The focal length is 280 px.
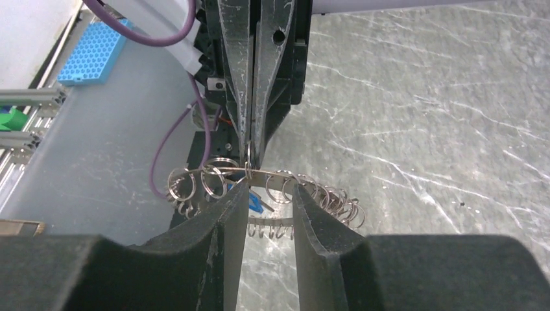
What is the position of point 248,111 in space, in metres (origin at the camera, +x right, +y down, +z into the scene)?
(-0.019, -0.026, 0.170)

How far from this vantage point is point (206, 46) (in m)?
0.331

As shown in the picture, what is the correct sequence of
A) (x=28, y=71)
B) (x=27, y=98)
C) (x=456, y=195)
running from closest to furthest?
(x=456, y=195)
(x=27, y=98)
(x=28, y=71)

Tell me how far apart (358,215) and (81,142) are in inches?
22.45

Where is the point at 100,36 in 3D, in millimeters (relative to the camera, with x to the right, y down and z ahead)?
(-459, -300, 711)

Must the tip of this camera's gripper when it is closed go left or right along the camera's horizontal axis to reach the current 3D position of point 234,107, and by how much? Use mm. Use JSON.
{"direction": "left", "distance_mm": 29}

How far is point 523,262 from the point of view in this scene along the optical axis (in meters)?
0.032

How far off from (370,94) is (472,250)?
0.486m

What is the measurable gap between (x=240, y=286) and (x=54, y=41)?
263.0 cm

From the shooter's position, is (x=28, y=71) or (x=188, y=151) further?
(x=28, y=71)

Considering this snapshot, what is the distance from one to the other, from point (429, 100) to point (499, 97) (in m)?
0.100

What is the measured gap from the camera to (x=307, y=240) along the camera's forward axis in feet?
0.244

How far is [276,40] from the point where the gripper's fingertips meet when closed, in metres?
0.094

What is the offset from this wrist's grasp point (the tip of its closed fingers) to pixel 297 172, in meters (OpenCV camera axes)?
(0.033, 0.011, 0.301)

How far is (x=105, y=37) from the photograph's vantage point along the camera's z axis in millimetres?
703

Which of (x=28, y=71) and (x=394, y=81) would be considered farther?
(x=28, y=71)

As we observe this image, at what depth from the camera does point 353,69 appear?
0.519 meters

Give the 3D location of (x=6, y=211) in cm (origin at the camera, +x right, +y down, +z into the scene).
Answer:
(-53.6, 11.2, 54.6)

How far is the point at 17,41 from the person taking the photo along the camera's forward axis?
1908 mm

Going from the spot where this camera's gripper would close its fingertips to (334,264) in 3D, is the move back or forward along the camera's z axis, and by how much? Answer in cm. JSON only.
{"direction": "back", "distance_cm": 10.5}

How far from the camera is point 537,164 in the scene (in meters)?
0.379

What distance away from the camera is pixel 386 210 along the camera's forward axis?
39.5 cm

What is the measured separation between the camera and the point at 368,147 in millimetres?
443

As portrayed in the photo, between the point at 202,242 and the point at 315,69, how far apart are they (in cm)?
50.9

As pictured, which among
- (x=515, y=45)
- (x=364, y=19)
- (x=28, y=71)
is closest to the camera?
(x=515, y=45)

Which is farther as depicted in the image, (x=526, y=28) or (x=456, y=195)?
(x=526, y=28)

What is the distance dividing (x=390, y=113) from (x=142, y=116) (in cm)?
48.0
